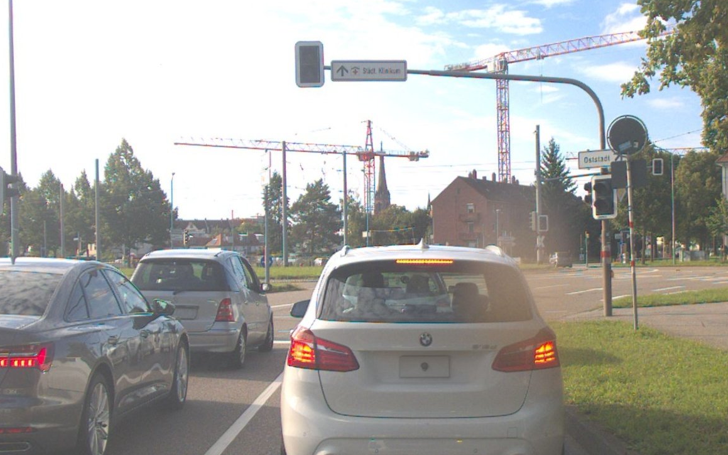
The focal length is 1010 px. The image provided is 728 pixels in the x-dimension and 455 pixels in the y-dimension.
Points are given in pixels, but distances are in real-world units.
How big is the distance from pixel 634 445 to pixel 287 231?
64.1 meters

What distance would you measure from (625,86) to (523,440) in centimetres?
484

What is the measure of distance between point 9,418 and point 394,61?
18071 mm

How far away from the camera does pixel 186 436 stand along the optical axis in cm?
865

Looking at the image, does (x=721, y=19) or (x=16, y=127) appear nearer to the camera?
(x=721, y=19)

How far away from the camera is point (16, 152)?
88.8ft

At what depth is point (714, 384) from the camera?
9.84 meters

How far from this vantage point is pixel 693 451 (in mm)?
6724

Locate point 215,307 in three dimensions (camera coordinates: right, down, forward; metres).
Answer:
(-1.95, 1.01, 13.37)

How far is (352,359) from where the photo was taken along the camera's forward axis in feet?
19.1

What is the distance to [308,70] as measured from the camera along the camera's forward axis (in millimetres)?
23310

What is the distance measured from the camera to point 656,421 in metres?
8.01

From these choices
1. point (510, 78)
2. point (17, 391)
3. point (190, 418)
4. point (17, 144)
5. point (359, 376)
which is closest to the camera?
point (359, 376)

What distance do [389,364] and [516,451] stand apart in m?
0.86

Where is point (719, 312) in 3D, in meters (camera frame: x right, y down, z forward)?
(7.97, 1.81, 22.37)

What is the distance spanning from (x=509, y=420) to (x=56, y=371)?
2908 mm

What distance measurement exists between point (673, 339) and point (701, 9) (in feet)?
23.1

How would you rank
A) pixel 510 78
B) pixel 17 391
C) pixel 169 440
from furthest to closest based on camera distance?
pixel 510 78
pixel 169 440
pixel 17 391

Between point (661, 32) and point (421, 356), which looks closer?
point (421, 356)

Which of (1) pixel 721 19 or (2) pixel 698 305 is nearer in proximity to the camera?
(1) pixel 721 19

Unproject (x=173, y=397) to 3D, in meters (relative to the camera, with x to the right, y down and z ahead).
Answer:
(-1.84, 1.57, 9.87)

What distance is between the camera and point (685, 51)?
9443 millimetres

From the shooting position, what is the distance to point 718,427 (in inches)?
303
